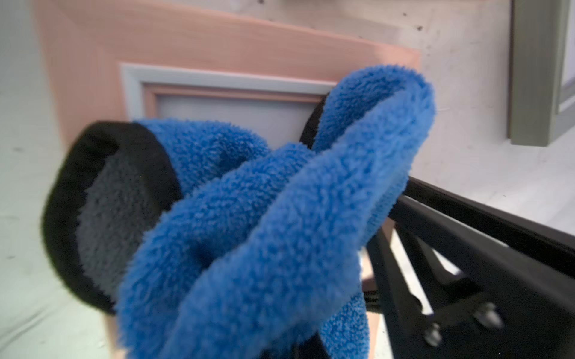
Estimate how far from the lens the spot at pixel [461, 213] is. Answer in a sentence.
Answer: The spot at pixel [461, 213] sits about 9.7 cm away.
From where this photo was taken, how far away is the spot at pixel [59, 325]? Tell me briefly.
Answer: Roughly 9.0 cm from the viewpoint.
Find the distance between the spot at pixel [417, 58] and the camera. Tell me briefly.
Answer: 11.9 cm, roughly.
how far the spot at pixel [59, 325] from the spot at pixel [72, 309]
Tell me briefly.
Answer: 1.0 cm
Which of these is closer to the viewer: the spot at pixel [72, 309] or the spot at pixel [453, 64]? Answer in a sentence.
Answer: Pretty sure it's the spot at pixel [72, 309].
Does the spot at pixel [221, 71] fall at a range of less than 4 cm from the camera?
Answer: No.
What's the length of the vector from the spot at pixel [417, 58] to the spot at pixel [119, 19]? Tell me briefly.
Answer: Roughly 14.7 cm.
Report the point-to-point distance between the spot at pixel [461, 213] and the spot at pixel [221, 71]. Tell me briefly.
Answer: Approximately 12.8 cm.
